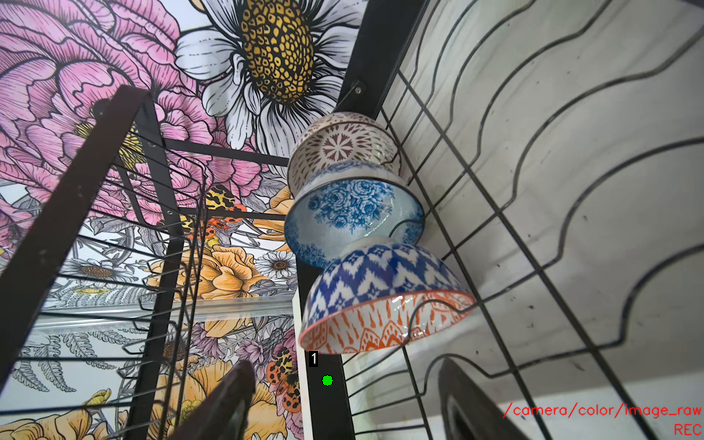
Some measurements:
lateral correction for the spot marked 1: Left
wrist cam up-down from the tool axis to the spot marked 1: Down 213 mm
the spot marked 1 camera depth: 317 mm
